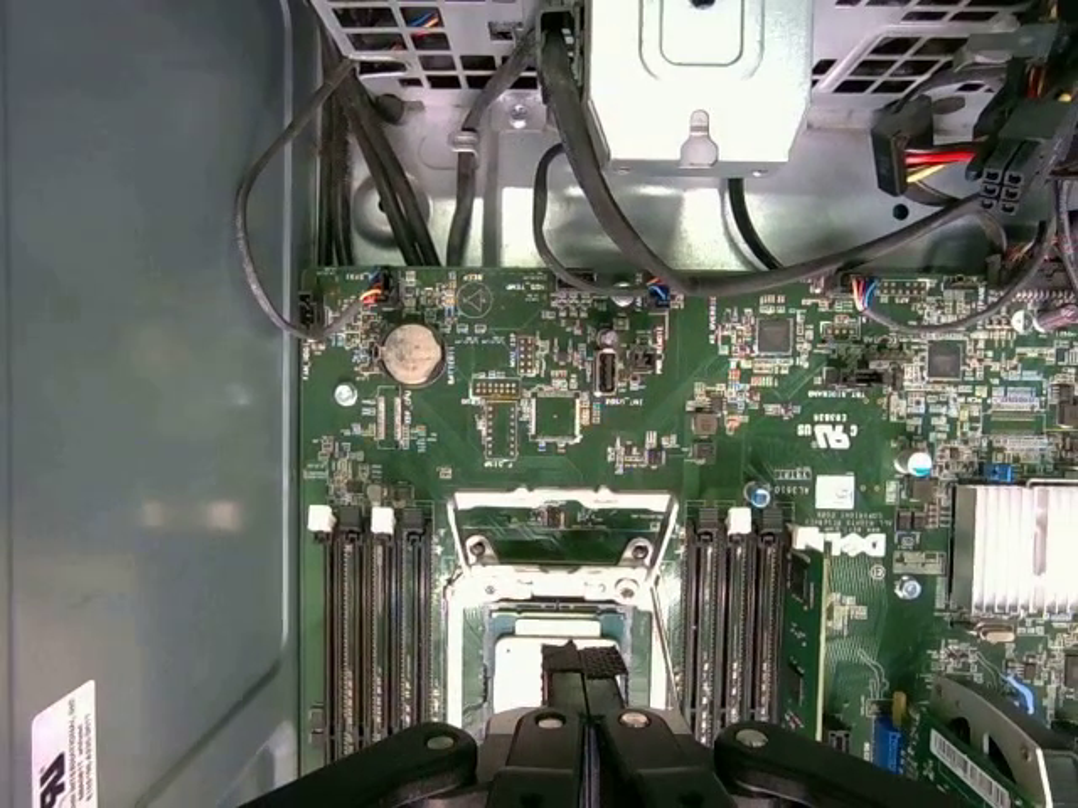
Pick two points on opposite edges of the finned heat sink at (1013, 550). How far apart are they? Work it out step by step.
Real size ≈ 4.2 cm
Edges: (1013, 485), (1013, 611)
Apparent size = 611 - 485 = 126 px
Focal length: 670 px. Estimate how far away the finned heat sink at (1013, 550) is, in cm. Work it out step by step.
Depth = focal length · real size / apparent size = 670 · 4.2 / 126 = 22.3 cm
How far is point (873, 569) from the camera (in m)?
0.229
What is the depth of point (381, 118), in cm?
24.2
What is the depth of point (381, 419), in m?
0.230
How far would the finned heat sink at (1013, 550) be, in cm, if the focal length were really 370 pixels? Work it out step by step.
Depth = focal length · real size / apparent size = 370 · 4.2 / 126 = 12.3 cm
